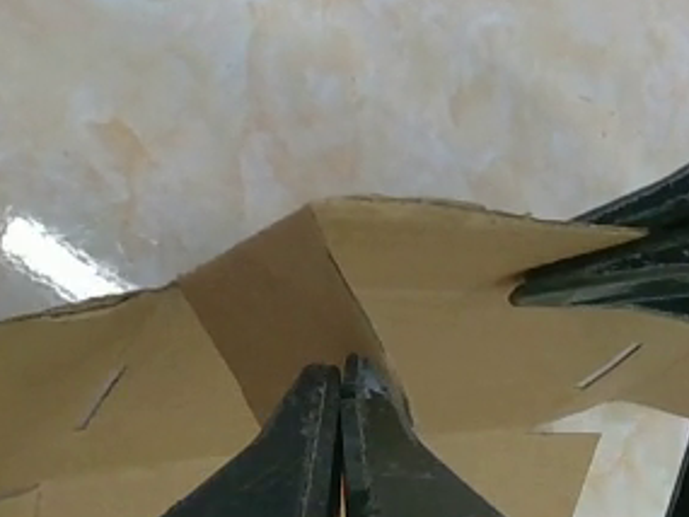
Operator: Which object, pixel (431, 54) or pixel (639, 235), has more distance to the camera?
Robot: Pixel (431, 54)
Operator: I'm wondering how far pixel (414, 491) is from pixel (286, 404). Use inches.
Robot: Approximately 1.3 inches
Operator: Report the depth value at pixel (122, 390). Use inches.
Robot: Approximately 9.2 inches
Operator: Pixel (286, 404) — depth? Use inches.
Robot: Approximately 4.8 inches
